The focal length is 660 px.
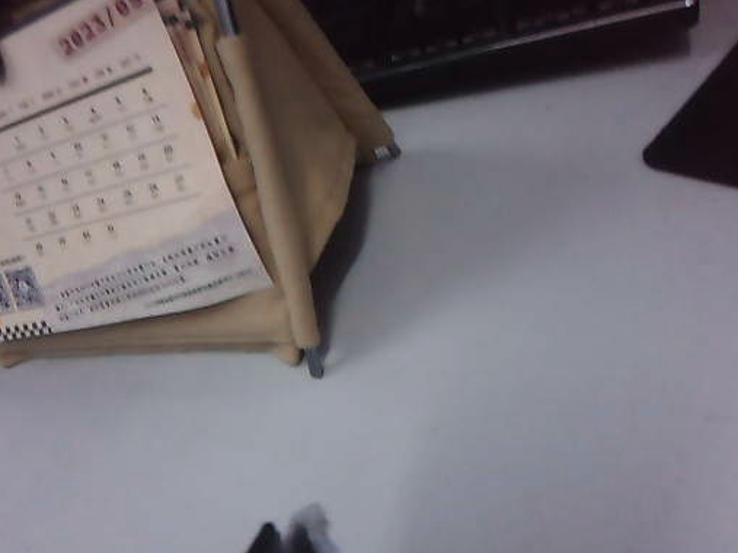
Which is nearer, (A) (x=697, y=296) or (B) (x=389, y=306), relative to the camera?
(A) (x=697, y=296)

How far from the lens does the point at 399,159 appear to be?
32.8cm

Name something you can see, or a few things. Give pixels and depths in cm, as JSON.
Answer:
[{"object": "black keyboard", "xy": [511, 2], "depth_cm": 32.2}, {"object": "page", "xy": [90, 175], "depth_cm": 24.5}, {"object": "dark mat", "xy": [737, 102], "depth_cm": 26.9}]

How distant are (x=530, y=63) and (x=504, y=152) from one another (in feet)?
0.18

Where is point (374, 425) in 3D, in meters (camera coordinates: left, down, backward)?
(-0.002, 0.050, -0.223)

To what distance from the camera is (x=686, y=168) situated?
0.834 ft

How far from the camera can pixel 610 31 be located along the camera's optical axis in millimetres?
295

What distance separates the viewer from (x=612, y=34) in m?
0.30

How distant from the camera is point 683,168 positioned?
25.5cm

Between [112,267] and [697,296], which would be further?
[112,267]

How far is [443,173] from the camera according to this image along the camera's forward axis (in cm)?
30.6

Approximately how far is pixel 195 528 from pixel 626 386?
0.474 ft

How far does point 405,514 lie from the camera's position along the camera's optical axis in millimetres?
197

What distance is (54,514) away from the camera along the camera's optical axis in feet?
0.80

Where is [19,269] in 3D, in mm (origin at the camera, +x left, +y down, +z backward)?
(150, -3, -280)

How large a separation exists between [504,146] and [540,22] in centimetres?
6.0

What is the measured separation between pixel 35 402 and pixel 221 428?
10.7cm
